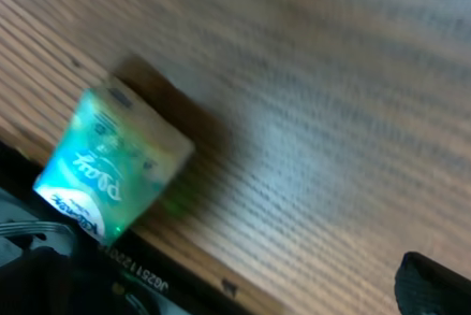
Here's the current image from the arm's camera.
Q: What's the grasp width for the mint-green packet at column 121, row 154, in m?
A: 0.049 metres
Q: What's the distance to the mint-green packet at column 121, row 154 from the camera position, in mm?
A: 150 millimetres
